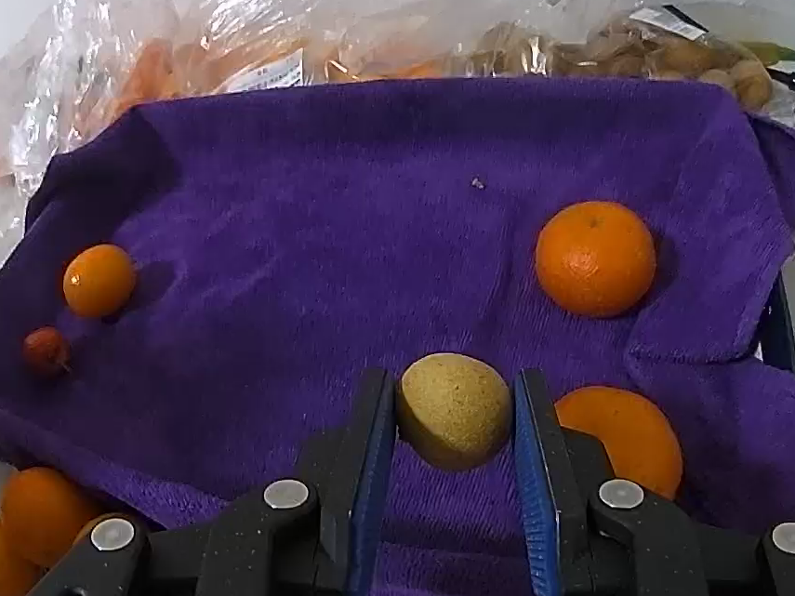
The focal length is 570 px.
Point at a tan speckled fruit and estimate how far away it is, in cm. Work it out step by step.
Location: (454, 412)
Opposite edges: (455, 353), (455, 470)
Size in the image = 470 - 353 = 117 px
Real size ~ 2.4 cm
Distance = focal length * real size / size in the image = 570 * 2.4 / 117 = 11.7 cm
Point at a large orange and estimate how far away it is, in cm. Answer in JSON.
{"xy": [621, 437], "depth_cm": 12.5}
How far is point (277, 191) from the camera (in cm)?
27.3
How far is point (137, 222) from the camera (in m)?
0.277
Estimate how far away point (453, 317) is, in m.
0.201
